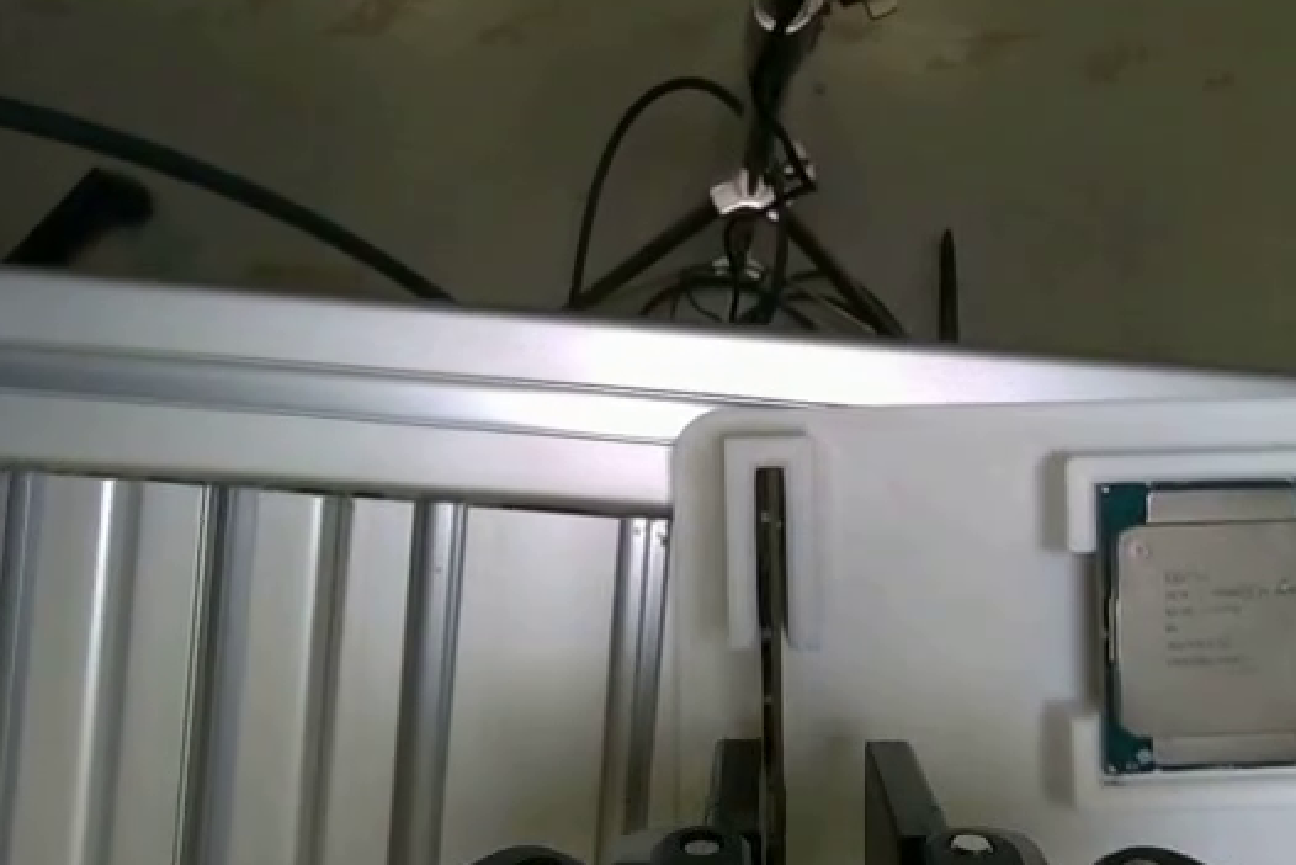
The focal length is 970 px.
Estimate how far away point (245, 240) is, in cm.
99.0
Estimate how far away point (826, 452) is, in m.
0.179
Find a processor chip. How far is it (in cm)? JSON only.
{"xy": [1223, 575], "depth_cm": 17.0}
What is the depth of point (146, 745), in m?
0.183
